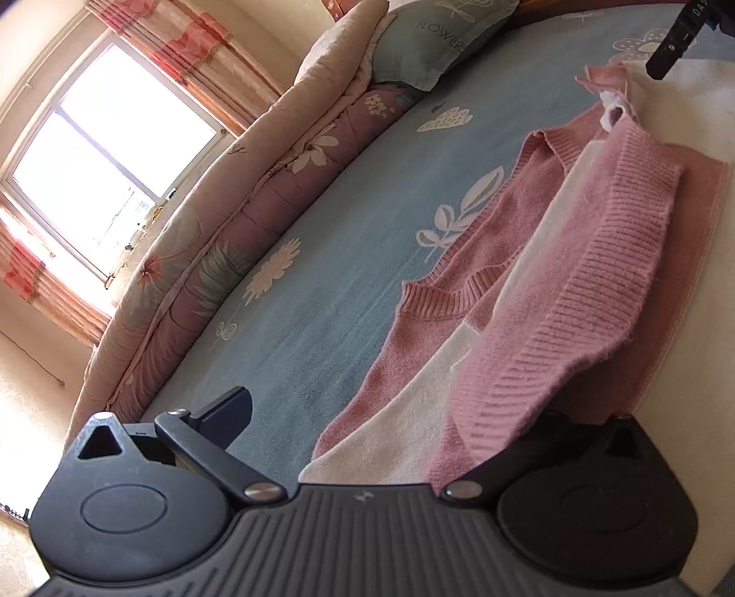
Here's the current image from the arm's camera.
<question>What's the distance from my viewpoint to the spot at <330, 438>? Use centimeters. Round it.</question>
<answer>22</answer>
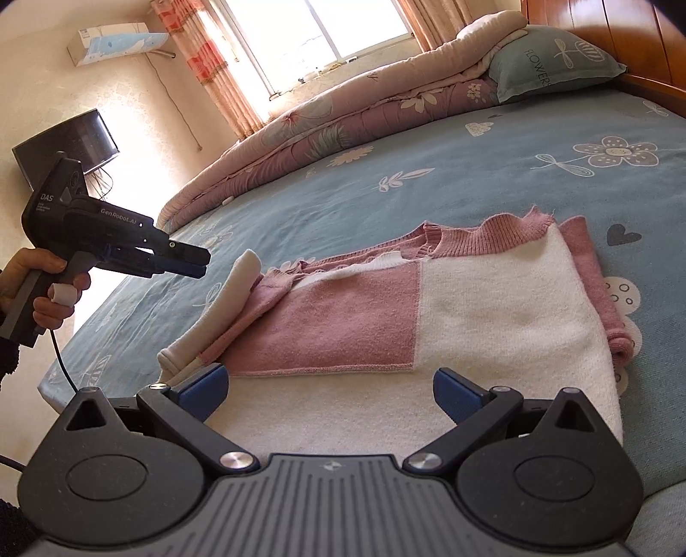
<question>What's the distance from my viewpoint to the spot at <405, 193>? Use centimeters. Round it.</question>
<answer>49</answer>
